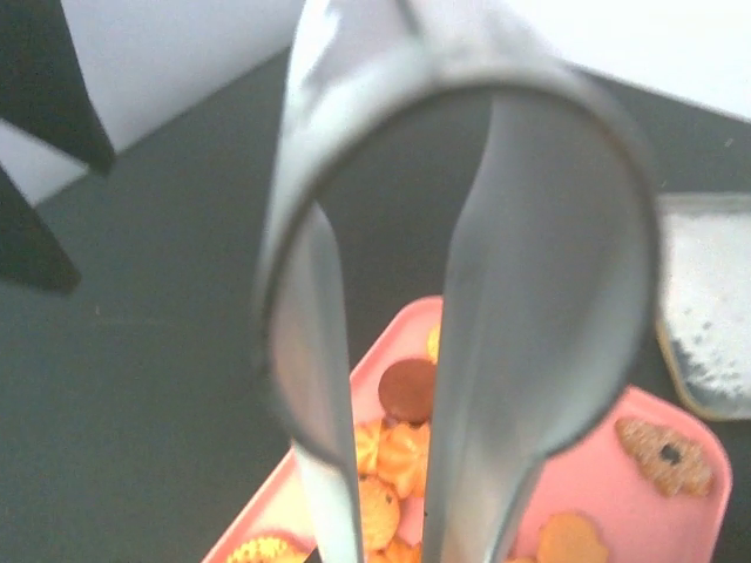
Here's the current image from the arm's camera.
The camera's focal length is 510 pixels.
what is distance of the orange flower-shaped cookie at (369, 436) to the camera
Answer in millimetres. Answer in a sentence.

Its depth is about 296 millimeters.

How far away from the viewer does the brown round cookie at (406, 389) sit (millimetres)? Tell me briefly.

Estimated at 316 millimeters.

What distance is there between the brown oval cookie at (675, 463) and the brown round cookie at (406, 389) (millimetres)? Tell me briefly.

Close to 159 millimeters.

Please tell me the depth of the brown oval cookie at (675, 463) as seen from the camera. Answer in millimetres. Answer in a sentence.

That's 287 millimeters.

